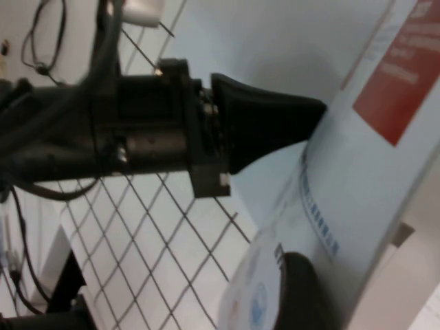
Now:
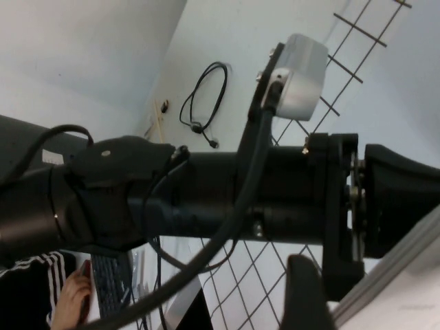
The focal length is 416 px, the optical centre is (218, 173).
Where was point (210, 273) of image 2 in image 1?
[75, 227]
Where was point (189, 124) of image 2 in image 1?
[32, 65]
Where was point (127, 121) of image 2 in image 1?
out of view
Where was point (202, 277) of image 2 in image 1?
[69, 233]
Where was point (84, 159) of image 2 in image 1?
moved
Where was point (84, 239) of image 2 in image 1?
moved
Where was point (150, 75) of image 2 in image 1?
out of view
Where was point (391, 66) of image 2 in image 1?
out of view
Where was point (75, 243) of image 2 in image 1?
moved
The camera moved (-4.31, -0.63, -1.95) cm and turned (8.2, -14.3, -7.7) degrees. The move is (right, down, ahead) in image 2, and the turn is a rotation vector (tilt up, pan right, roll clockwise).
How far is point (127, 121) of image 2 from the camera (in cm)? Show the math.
Match in image 1: out of view, so can't triangulate
Estimated depth ≈ 110.6 cm
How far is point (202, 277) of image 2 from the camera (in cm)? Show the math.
Match in image 1: (69, 233)
Lens distortion: small
With the camera's turn undone = (69, 233) rotated by (-8.2, 14.3, 7.7) degrees = (166, 277)
Shift in x = 166 − 202 = -36 px
Pixels from centre = 166 − 218 = -52 px
Depth = (focal length × move right − pixels from centre × move ahead) ÷ shift = (416 × (-4.31) − (-52) × (-1.95)) ÷ (-36) = (-1792.96 − 101.4) ÷ (-36) = -1894.36 ÷ (-36) = 52.6 cm
